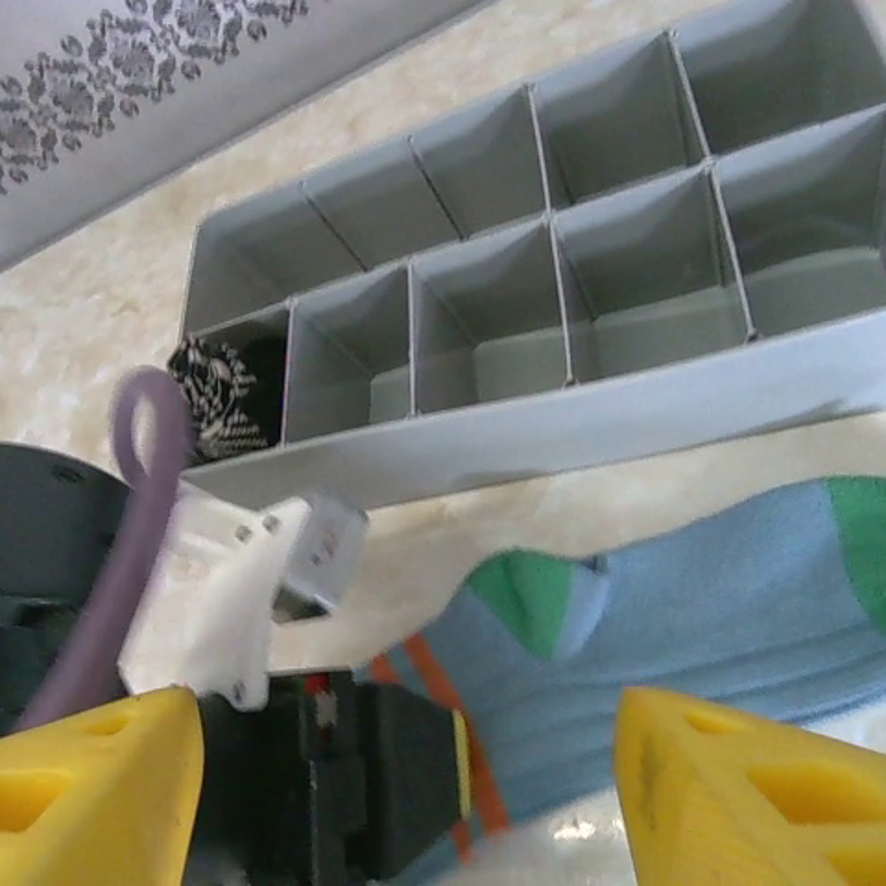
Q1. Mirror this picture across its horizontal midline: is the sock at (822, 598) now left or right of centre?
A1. right

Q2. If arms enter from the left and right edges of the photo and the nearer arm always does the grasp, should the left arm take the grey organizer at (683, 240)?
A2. no

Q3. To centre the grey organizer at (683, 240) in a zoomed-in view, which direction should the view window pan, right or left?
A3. right

